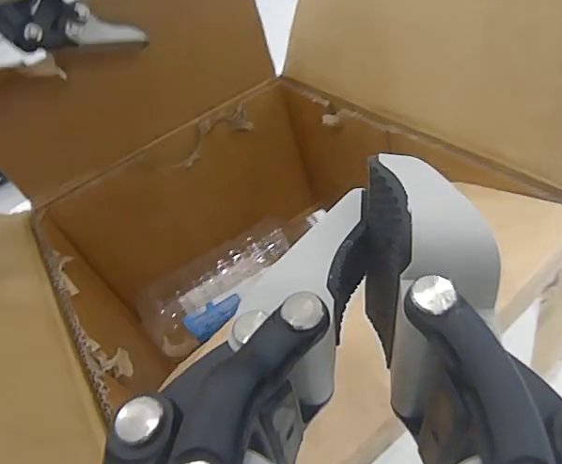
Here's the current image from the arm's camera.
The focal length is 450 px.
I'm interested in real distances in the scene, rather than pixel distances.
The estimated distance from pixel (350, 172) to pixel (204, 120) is 13.7 centimetres.
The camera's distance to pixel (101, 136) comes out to 38.0 centimetres.
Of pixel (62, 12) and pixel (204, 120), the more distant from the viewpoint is pixel (204, 120).
